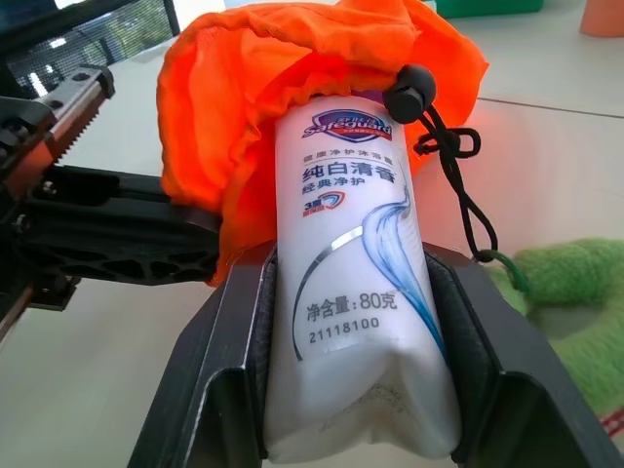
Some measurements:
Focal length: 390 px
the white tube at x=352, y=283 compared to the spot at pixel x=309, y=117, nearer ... white tube at x=352, y=283
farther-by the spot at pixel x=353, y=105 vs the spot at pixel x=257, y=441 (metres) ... 0.037
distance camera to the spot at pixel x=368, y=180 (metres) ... 0.081
